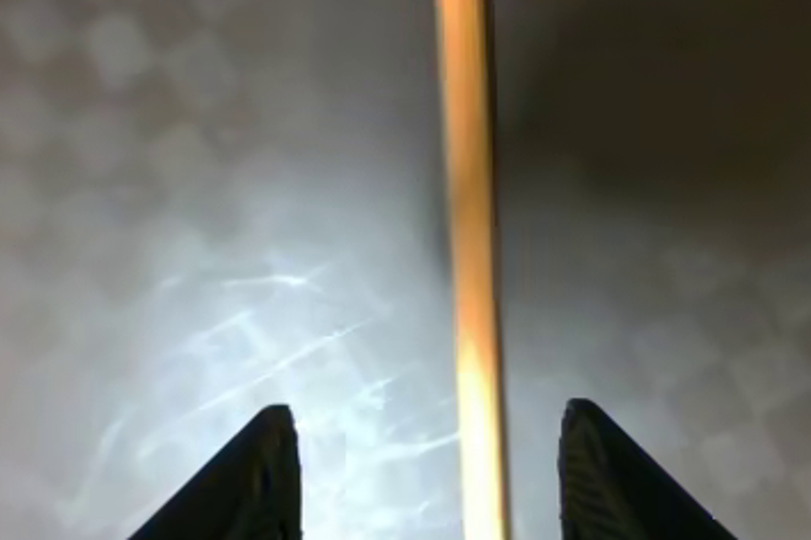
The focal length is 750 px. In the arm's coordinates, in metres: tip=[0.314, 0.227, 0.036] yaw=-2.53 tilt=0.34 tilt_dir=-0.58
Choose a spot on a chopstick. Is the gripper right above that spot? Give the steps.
Chopstick: at (466, 200)
Going straight down, the gripper lands at: (445, 353)
Gap right in the image ≈ 0.003 m
Gap up in the image ≈ 0.029 m
Image right, in the arm's axes = (cos(yaw), sin(yaw)) = (cos(-2.53), sin(-2.53)) = (-0.819, -0.574)
Image up, in the arm's axes = (-sin(yaw), cos(yaw)) = (0.574, -0.819)
Move = gap right × image right + gap up × image up = 0.003 × (-0.819, -0.574) + 0.029 × (0.574, -0.819) = (0.014, -0.025) m
Target = tip + move = (0.314, 0.227) + (0.014, -0.025) = (0.328, 0.202) m
Length of the move = √(0.014² + (-0.025)²) = 0.029 m
Lined up (within 0.02 m)? 0.029 ≥ 0.02, so no
